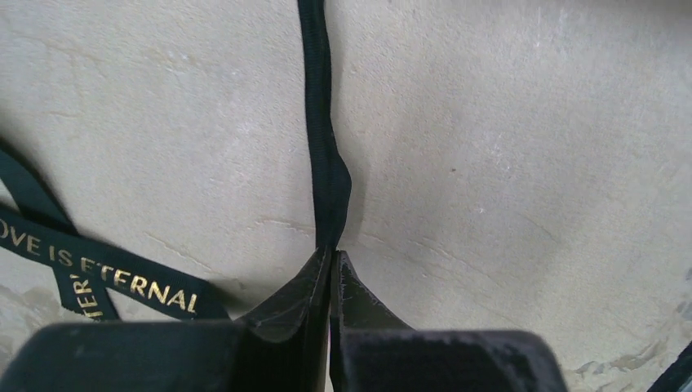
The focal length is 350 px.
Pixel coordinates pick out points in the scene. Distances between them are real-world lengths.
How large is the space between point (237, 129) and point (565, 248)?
0.153 m

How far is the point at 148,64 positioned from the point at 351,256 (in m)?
0.117

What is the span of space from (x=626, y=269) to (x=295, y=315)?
6.28 inches

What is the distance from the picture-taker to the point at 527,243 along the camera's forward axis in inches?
6.18

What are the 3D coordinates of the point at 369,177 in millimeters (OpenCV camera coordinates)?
(8, -8, 150)

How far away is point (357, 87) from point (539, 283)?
12.3cm

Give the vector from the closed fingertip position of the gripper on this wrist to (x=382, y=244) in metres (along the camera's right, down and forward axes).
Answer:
(0.022, -0.003, 0.015)

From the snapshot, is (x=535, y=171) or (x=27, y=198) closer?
(x=535, y=171)

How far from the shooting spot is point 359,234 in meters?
0.162

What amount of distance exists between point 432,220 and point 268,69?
93 millimetres

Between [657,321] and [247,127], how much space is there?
0.212m

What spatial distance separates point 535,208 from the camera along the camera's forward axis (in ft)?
0.493

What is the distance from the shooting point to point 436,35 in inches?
4.99

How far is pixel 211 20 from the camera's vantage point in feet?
0.428

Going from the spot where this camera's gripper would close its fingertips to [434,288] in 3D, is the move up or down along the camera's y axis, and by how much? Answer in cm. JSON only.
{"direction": "down", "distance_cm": 2.0}

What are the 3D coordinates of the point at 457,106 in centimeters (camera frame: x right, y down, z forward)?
(4.1, -3.5, 13.6)

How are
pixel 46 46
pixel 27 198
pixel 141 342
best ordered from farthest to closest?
pixel 27 198, pixel 46 46, pixel 141 342

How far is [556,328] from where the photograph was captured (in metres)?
0.175

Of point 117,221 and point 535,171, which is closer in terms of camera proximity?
point 535,171

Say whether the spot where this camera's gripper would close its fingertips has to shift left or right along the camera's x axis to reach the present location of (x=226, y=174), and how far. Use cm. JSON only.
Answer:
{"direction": "left", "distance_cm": 4.7}

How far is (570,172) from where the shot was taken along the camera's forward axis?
0.143 metres

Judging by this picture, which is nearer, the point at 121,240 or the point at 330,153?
the point at 330,153

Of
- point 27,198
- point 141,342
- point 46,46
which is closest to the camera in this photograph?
point 141,342

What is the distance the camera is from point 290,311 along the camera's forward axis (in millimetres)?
81

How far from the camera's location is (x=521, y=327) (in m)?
0.176

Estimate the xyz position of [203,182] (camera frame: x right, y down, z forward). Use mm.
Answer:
(-66, -7, 157)

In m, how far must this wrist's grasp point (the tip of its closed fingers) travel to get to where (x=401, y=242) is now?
0.034
